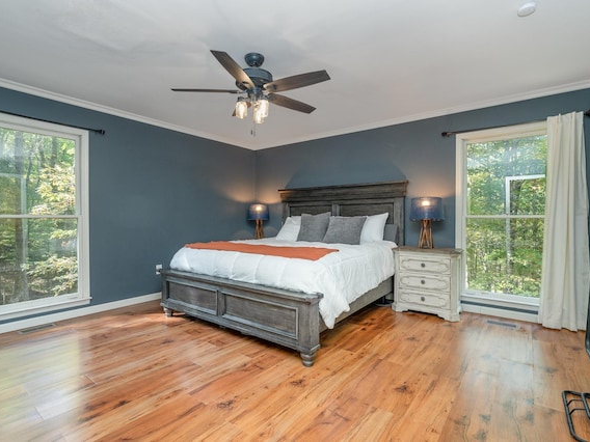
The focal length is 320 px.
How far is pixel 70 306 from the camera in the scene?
144 inches

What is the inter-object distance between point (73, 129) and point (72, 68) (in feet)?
3.44

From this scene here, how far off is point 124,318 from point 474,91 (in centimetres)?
461

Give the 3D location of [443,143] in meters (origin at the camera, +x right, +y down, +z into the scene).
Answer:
(1.88, -0.98, 4.08)

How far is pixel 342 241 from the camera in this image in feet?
13.4

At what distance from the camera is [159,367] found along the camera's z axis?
242cm

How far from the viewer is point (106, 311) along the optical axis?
3.88 metres

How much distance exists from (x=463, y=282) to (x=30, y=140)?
5.25 meters

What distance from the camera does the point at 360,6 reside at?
204 centimetres

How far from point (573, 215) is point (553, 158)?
603mm

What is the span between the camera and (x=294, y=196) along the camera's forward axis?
537cm

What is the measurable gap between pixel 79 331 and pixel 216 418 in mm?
2180

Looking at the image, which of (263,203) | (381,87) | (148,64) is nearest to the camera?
(148,64)

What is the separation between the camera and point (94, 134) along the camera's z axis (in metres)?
3.87

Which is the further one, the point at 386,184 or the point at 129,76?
the point at 386,184

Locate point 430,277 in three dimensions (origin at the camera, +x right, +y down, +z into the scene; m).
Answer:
(1.54, 0.64, 3.64)

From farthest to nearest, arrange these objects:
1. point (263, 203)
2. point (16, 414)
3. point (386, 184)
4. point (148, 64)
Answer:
point (263, 203) > point (386, 184) > point (148, 64) > point (16, 414)

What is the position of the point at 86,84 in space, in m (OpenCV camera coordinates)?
(-2.11, -1.38, 3.22)

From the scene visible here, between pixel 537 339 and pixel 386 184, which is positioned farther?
pixel 386 184

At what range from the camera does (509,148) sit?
3773mm

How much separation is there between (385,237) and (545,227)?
172 cm

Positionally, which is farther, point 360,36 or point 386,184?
point 386,184

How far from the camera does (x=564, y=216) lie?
3.18 metres
